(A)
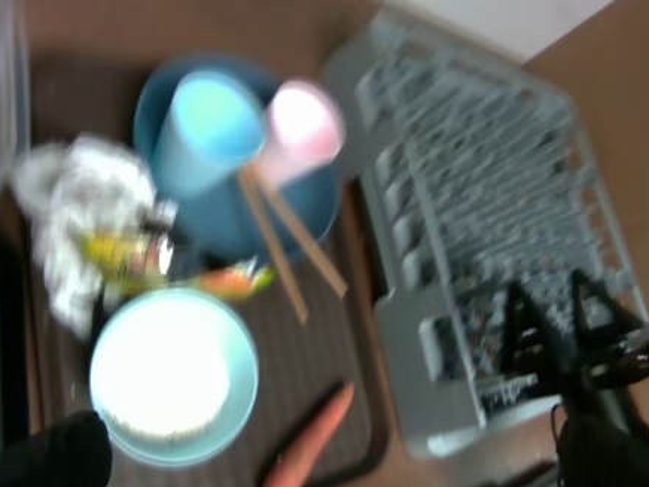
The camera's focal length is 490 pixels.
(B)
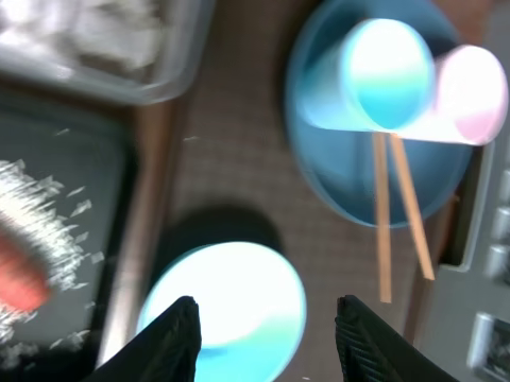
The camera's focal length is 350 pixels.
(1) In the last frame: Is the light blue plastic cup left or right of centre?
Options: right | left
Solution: right
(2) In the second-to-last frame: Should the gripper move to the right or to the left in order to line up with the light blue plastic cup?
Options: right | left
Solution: left
